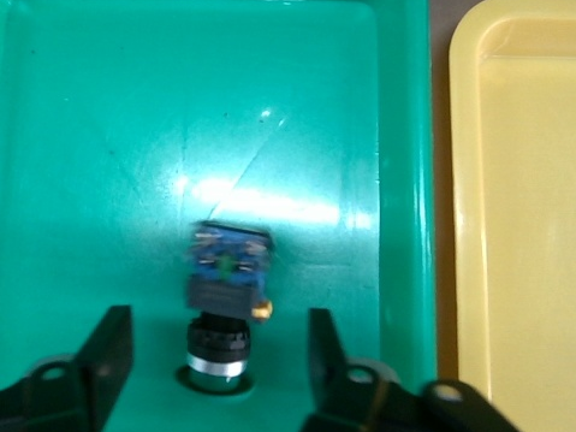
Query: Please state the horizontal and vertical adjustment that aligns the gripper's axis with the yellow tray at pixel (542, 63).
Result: Right 6.8 in and up 4.1 in
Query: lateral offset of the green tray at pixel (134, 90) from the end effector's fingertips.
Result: Left 2.2 in
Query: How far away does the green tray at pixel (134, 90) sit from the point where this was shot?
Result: ~10.3 in
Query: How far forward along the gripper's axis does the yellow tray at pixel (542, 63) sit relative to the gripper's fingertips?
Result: ~4.1 in
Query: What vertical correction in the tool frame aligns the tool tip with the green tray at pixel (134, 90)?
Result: Up 3.5 in
